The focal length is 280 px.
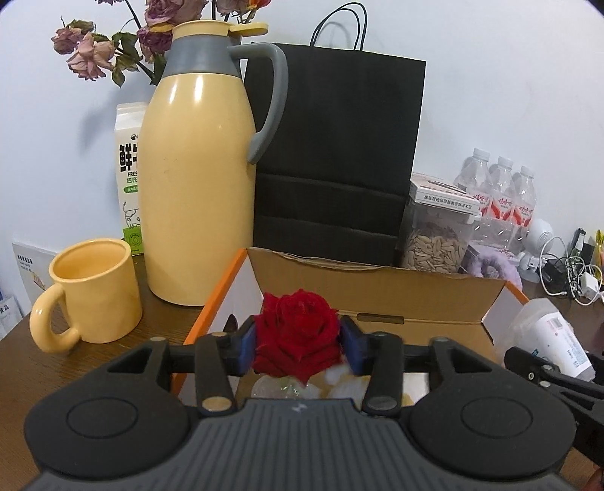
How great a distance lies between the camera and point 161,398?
0.06 m

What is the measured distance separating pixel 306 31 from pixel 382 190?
31.2cm

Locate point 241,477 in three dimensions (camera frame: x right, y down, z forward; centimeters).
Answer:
(-1.0, 4.0, 3.7)

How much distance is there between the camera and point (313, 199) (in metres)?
0.40

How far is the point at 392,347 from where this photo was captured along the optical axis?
92 mm

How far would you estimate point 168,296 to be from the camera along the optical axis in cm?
29.0

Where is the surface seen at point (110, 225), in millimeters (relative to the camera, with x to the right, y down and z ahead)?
(-456, -65, 567)

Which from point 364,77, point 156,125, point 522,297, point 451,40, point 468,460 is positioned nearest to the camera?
point 468,460

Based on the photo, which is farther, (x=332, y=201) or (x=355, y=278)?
(x=332, y=201)

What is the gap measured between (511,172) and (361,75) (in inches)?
14.67

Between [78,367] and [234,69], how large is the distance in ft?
1.08

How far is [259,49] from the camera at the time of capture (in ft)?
0.71

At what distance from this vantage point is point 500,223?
433 millimetres

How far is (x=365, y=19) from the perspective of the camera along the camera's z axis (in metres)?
0.35

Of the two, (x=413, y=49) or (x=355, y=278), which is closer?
(x=355, y=278)

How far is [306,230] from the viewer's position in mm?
412

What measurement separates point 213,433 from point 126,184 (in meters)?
0.39

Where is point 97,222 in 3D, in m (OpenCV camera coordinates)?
(-0.504, -0.074, 0.568)

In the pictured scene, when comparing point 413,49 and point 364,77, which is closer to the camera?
point 364,77

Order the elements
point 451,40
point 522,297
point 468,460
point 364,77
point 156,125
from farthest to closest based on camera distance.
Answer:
point 451,40 → point 364,77 → point 522,297 → point 156,125 → point 468,460

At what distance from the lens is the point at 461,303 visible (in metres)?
0.30

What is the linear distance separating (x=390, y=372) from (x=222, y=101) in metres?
0.26

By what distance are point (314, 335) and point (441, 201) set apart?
290 millimetres
